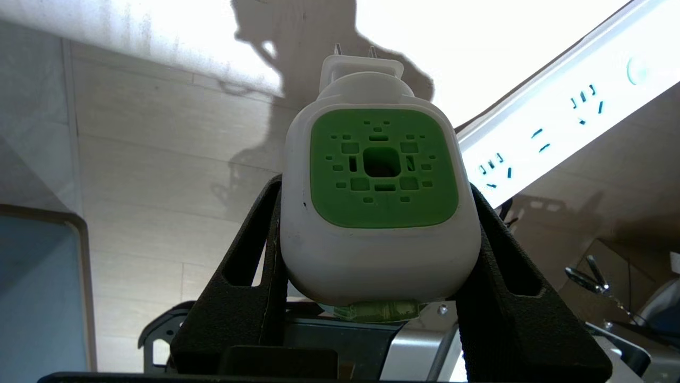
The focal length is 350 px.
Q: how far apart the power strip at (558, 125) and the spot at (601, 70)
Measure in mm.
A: 38 mm
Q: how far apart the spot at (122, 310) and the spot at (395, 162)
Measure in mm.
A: 1348 mm
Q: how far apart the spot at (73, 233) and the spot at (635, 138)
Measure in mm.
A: 1674 mm
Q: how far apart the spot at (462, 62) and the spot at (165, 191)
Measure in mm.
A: 931 mm
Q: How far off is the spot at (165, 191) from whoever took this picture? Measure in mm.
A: 963 mm
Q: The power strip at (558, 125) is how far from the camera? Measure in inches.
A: 8.5 in
